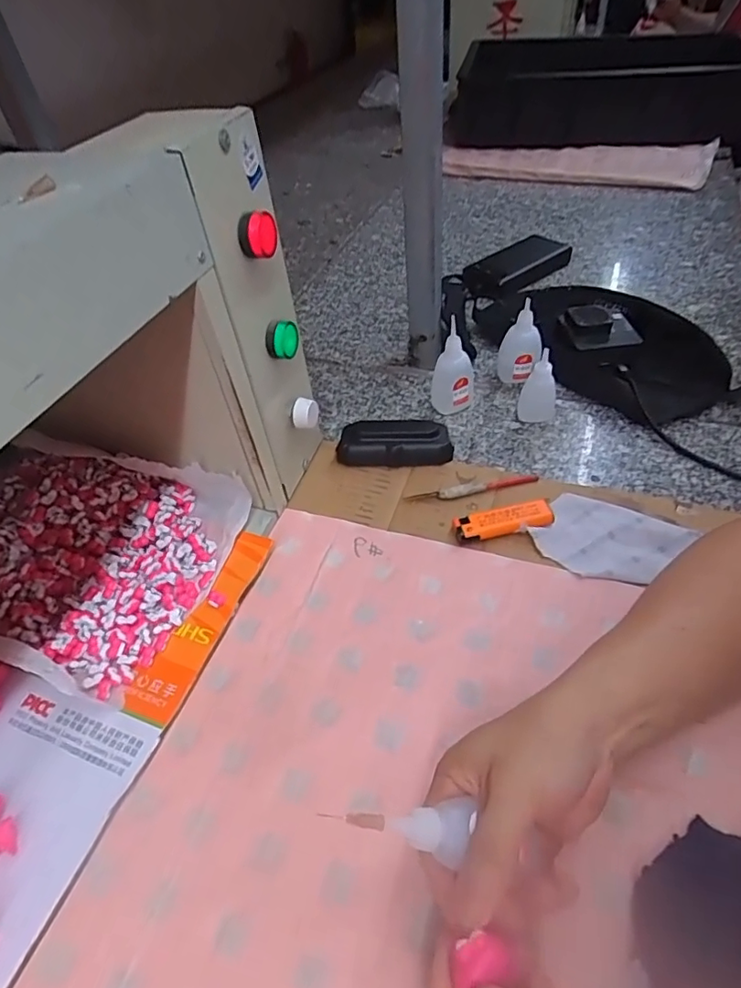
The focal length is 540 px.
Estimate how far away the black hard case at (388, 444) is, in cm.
52.0
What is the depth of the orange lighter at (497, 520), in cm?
45.0
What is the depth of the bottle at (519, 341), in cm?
58.5
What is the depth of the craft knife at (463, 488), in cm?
48.4
